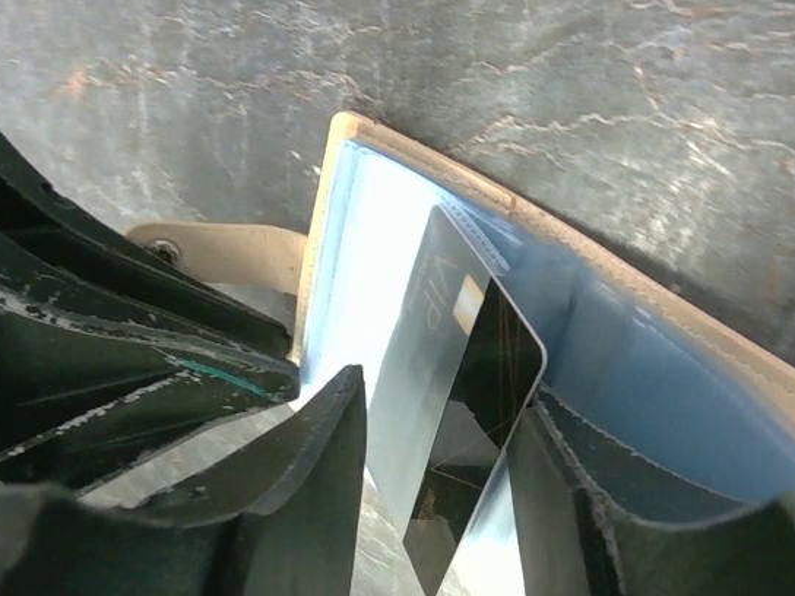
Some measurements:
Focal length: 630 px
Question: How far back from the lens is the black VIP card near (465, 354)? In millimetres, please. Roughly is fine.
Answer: 132 mm

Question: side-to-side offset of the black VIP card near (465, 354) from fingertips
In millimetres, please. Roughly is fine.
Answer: 6 mm to the right

